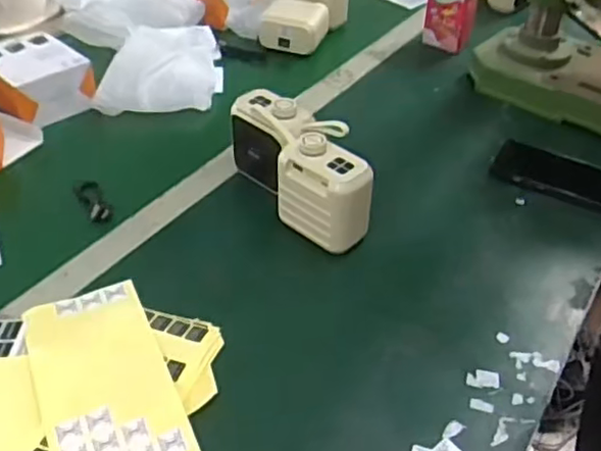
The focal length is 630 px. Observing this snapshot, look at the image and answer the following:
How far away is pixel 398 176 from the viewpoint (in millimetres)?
713

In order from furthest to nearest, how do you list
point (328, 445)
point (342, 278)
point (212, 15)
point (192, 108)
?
point (212, 15)
point (192, 108)
point (342, 278)
point (328, 445)

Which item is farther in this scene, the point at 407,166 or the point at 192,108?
the point at 192,108

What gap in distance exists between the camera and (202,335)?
541mm

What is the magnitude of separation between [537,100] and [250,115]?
39.5 centimetres

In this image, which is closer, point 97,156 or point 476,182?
point 476,182

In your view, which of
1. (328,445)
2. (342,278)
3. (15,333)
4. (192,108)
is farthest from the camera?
(192,108)

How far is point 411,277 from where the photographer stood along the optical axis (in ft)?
1.990

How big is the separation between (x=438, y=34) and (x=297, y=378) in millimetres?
630

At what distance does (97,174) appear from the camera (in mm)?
857

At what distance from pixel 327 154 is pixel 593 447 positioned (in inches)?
29.18

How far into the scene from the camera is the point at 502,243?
64.3cm

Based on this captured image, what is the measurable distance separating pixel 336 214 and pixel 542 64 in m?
0.433

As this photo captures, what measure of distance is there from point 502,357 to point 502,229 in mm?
173

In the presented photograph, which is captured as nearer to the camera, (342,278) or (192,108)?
(342,278)

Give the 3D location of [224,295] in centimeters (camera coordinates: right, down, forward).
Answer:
(-7.0, 6.6, 59.8)

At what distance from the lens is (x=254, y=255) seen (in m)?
0.637

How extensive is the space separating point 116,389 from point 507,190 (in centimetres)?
45.7

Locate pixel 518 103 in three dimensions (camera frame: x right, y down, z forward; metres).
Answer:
(0.290, -0.162, 0.825)

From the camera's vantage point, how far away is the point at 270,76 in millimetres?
946

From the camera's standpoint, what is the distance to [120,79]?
0.811 meters

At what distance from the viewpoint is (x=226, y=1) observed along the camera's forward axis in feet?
3.328

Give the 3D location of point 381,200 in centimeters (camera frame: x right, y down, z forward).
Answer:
(8.8, -2.7, 68.7)
